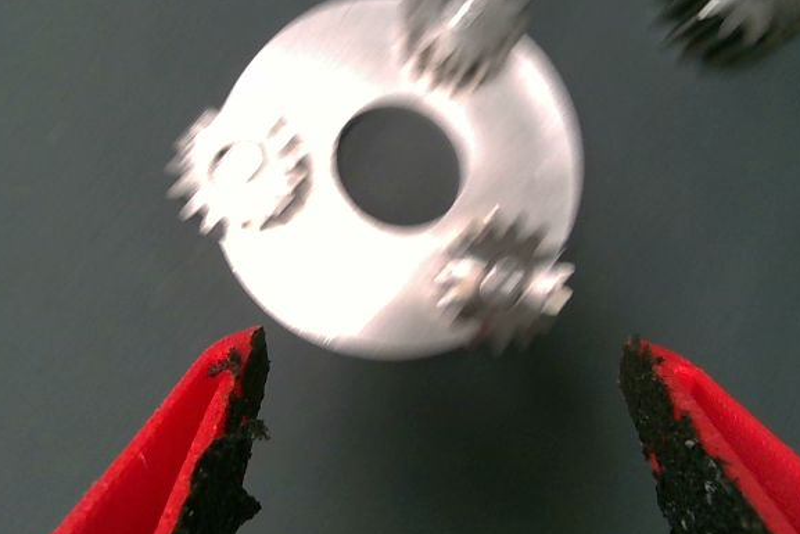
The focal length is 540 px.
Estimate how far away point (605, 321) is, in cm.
21.0
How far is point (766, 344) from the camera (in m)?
0.21
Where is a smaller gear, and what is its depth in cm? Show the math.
Location: (498, 285)
Endpoints: (463, 324), (540, 244)
Apparent span = √((540 − 463)² + (324 − 244)²) = 111 px
True span ≈ 4.1 cm
Distance = focal length × true span ÷ apparent span = 540 × 4.1 ÷ 111 = 19.9 cm
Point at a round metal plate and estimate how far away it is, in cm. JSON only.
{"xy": [344, 278], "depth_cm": 19.9}
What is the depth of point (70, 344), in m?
0.20
